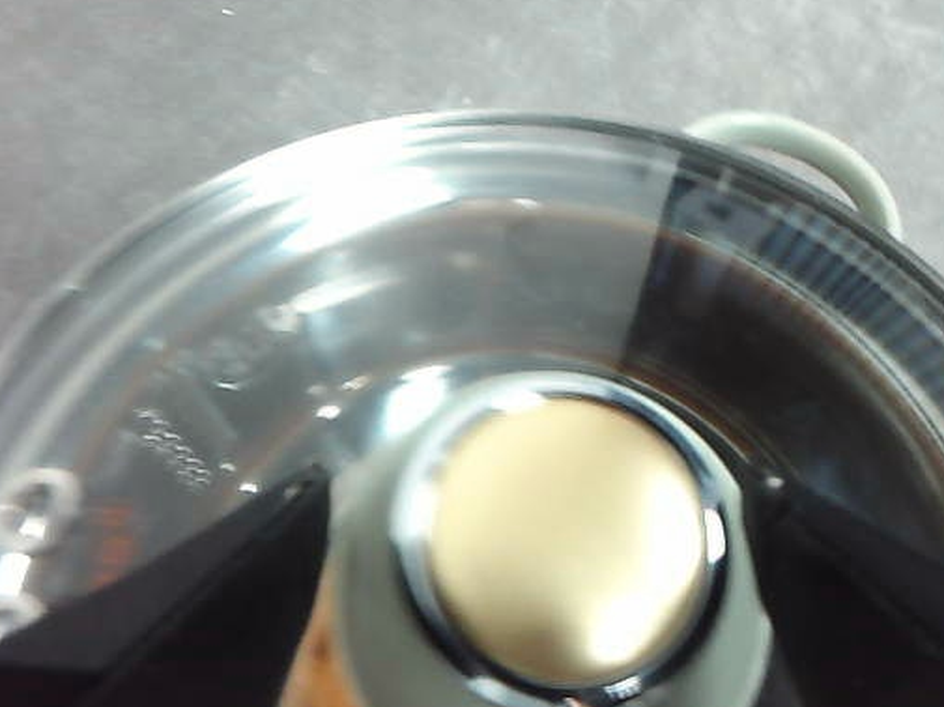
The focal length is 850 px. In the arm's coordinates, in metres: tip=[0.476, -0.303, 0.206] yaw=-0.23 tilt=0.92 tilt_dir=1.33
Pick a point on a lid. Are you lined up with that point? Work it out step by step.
Lid: pixel (331, 307)
Going straight down, the gripper lands at: (534, 488)
Error right in the image ≈ -0.051 m
Error up in the image ≈ 0.069 m
Image right, in the arm's axes = (cos(yaw), sin(yaw)) = (cos(-0.23), sin(-0.23)) = (0.974, -0.228)
Image up, in the arm's axes = (-sin(yaw), cos(yaw)) = (0.228, 0.974)
Move = error right · image right + error up · image up = -0.051 · (0.974, -0.228) + 0.069 · (0.228, 0.974) = (-0.034, 0.079) m
Target = tip + move = (0.476, -0.303) + (-0.034, 0.079) = (0.442, -0.224) m
Length of the move = √((-0.034)² + 0.079²) = 0.086 m
Lined up (within 0.02 m)? 0.086 ≥ 0.02, so no
